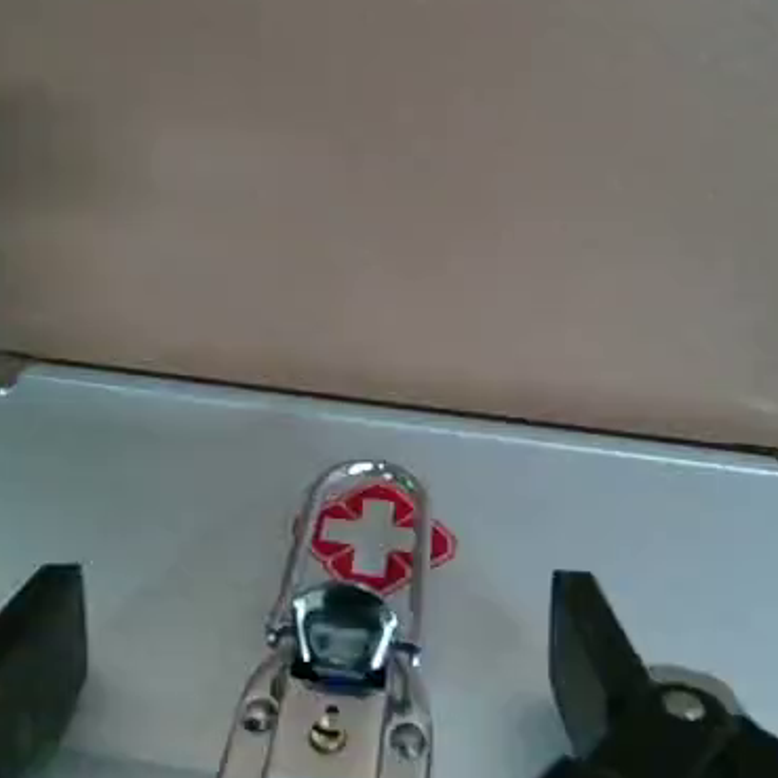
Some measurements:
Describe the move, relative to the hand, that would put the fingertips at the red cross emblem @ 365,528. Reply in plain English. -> Go 8 millimeters to the right, 4 millimeters up and 19 millimeters forward.
